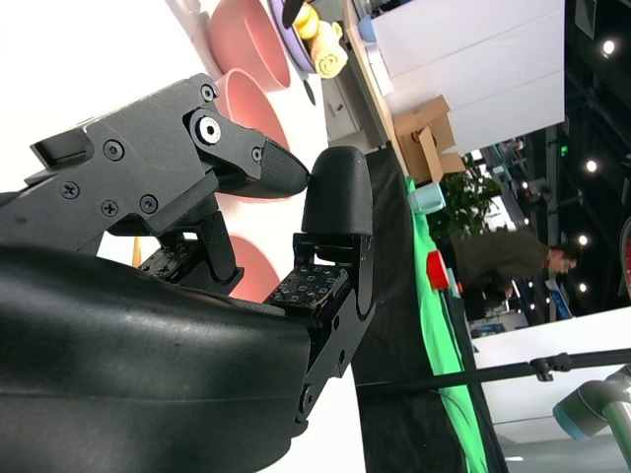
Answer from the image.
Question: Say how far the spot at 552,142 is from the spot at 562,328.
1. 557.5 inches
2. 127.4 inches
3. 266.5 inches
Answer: 2.

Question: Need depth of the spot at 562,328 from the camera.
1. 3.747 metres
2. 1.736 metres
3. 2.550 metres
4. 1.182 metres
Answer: 2.

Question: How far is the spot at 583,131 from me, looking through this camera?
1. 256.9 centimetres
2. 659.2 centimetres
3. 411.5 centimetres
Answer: 3.

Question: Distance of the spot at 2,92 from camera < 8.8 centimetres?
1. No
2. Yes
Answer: 1.

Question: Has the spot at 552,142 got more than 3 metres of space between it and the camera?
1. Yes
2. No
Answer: 1.

